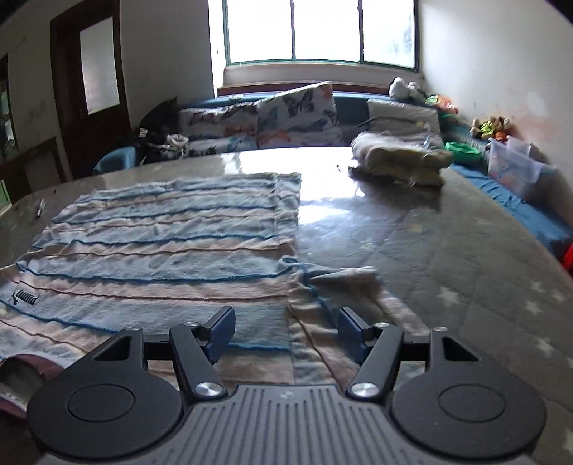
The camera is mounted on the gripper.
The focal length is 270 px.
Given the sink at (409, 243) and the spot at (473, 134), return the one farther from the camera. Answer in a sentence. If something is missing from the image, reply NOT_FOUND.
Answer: NOT_FOUND
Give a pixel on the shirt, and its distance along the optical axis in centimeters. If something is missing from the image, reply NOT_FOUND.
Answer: (161, 250), 25cm
